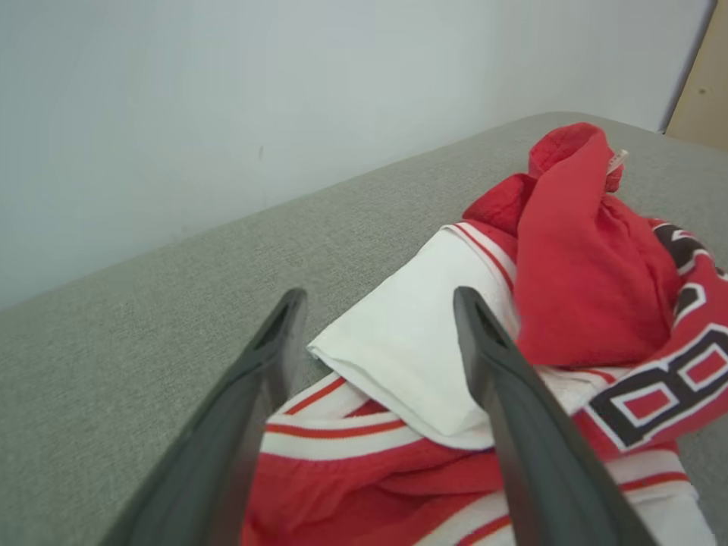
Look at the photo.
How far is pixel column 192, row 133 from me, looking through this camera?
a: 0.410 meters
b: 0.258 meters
a
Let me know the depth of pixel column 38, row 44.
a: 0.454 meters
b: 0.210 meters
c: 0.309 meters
c
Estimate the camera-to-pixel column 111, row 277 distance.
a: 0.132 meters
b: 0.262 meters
b
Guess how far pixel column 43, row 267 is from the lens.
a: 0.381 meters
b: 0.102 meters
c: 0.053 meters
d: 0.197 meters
a
